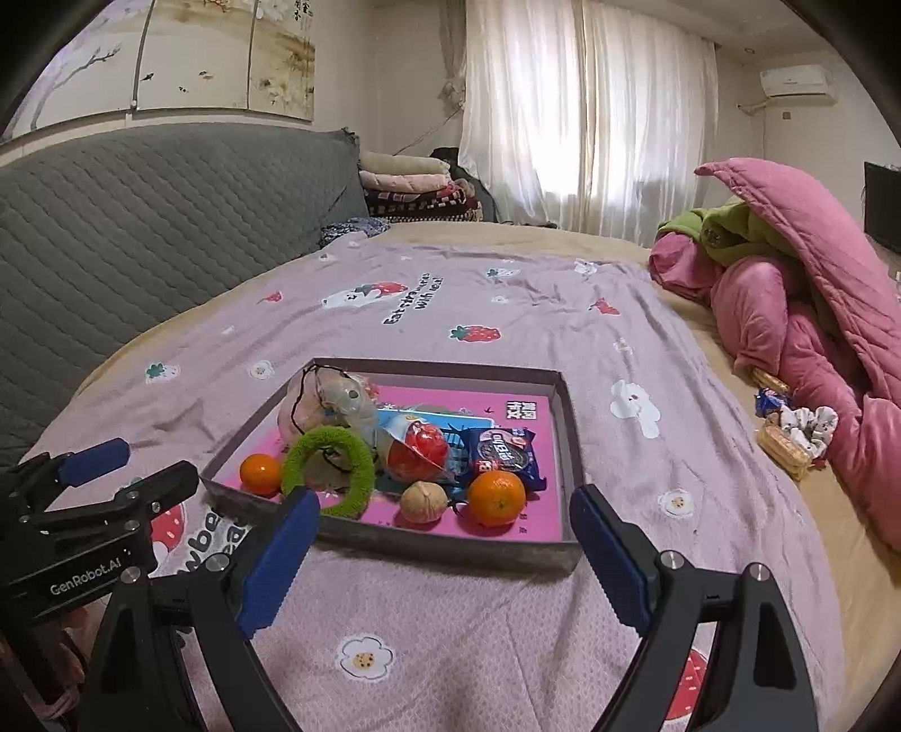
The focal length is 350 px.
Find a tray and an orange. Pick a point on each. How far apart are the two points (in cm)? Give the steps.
Tray: pixel (539, 542), depth ≈ 18.6 cm
Orange: pixel (495, 496), depth ≈ 21.8 cm
Difference across the image ≈ 3.1 cm
Depth difference = 21.8 - 18.6 = 3.2 cm
Distance = sqrt(difference across the image^2 + depth difference^2) = sqrt(3.1^2 + 3.2^2) = 4.5 cm
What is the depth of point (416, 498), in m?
0.221
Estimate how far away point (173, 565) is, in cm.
18.6
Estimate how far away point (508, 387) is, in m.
0.383
